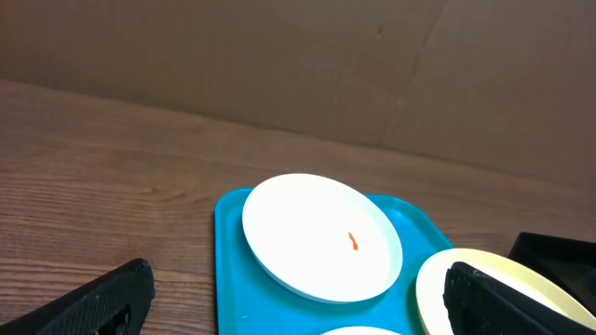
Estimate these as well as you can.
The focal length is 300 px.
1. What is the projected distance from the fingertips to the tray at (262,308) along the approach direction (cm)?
11.5 cm
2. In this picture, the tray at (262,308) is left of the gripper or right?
left
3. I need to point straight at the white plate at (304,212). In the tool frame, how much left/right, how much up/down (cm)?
0.8 cm right, 14.5 cm down
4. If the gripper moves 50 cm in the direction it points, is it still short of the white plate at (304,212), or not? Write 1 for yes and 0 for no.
0
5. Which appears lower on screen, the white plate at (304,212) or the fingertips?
the fingertips
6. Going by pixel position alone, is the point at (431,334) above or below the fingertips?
below
